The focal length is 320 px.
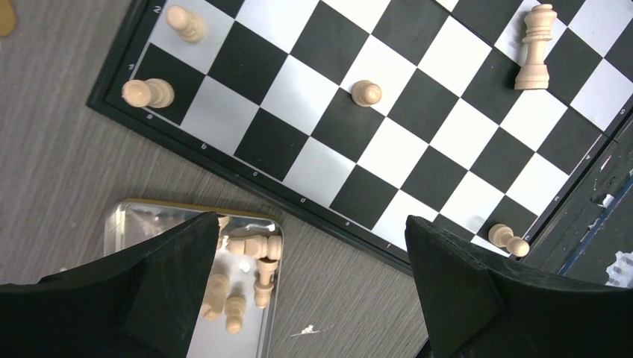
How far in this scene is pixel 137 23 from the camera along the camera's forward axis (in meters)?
0.178

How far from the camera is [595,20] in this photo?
20.6 centimetres

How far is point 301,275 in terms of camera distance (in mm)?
252

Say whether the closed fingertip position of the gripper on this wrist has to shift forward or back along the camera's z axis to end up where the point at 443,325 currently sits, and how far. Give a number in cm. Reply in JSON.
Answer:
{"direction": "back", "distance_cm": 4.4}

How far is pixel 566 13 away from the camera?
0.664ft

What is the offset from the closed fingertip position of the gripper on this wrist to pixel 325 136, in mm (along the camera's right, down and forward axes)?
(9, -46, 56)

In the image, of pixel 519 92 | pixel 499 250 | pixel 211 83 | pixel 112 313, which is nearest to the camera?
pixel 112 313

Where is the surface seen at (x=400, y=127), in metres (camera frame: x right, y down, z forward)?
(0.054, -0.034, 0.209)

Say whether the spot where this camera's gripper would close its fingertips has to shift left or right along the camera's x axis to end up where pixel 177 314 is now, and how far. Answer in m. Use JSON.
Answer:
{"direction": "left", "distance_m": 0.043}

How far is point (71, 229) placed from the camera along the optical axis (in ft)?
0.736

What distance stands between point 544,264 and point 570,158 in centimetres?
9.8

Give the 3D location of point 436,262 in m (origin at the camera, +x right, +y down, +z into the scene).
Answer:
(0.041, 0.029, 0.111)

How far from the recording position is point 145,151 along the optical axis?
21.7 cm

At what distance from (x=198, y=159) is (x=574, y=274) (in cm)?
31.8

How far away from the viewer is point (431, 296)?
0.117m

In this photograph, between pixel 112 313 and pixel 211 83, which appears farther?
pixel 211 83

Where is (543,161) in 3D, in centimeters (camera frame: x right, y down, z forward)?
(16.0, -1.3, 22.6)

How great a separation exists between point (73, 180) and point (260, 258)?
13.7 cm

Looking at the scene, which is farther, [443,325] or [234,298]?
[234,298]

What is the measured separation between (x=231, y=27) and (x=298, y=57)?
1.64 inches

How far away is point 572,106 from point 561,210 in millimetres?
91

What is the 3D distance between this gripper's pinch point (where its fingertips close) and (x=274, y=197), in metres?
0.066

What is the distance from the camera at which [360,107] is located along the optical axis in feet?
0.665

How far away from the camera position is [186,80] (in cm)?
18.9

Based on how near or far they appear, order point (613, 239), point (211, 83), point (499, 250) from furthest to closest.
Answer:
point (613, 239) → point (499, 250) → point (211, 83)

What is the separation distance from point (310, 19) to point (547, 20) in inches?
5.49

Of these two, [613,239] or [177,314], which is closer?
[177,314]
